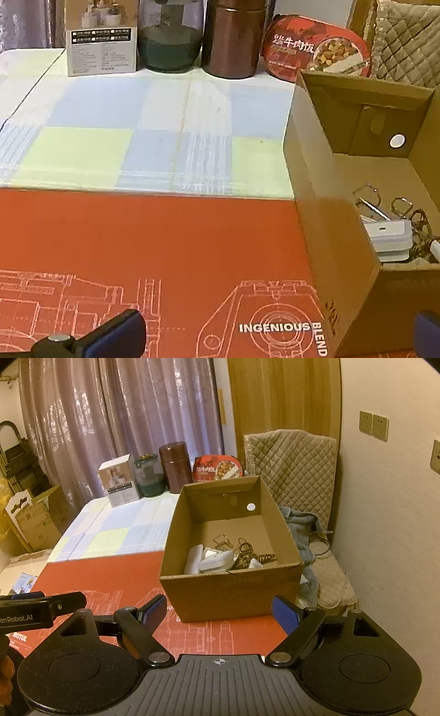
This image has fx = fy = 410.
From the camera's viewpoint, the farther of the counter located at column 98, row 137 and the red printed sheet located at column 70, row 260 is the counter.
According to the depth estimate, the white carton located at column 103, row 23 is 0.681 m from the camera.
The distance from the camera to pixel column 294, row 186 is 0.524 m.
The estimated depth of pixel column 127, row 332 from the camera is 0.117 m.
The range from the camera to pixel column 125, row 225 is 0.462 m.
